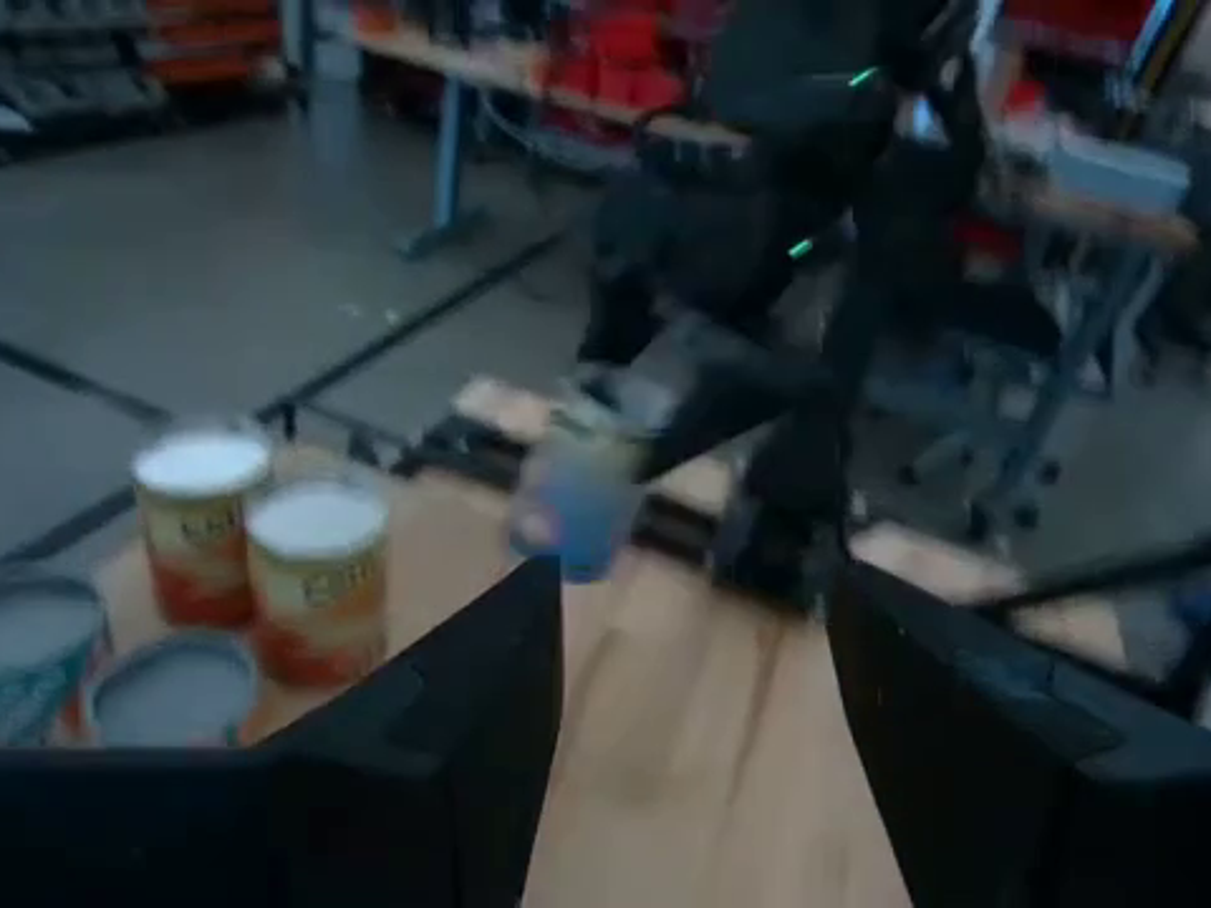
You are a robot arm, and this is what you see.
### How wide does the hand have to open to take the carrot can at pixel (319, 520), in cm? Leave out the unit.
6.0

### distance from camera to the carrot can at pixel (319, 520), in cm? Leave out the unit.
38.9

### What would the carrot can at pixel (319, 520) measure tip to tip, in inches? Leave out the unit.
4.1

